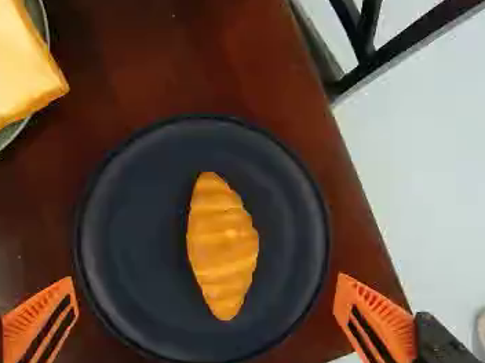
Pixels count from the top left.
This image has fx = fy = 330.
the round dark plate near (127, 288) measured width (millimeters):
256
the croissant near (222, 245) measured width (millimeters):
68
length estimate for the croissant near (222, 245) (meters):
0.14
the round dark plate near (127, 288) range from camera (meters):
0.35
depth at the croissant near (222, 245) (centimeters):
30
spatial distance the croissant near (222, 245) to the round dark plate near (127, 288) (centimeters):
12
